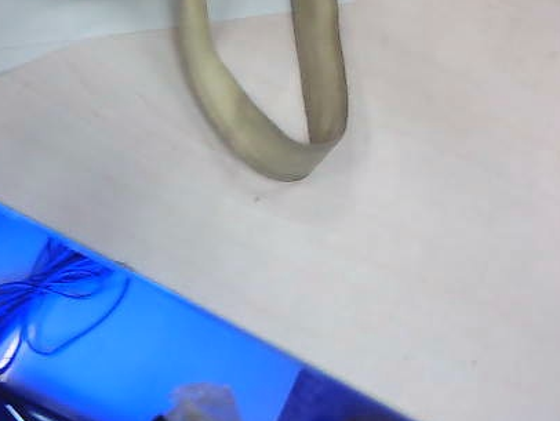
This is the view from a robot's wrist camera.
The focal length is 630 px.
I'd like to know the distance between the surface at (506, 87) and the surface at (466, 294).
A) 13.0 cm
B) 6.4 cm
A
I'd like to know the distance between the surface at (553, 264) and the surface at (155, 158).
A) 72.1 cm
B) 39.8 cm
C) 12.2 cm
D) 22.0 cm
D
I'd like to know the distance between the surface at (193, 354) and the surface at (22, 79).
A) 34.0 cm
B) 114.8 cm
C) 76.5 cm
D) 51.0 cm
C
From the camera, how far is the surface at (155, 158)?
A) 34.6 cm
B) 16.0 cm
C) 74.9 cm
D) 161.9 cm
A
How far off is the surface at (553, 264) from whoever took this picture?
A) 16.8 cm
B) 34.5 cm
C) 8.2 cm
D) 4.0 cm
B
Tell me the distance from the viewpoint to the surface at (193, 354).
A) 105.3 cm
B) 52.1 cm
A
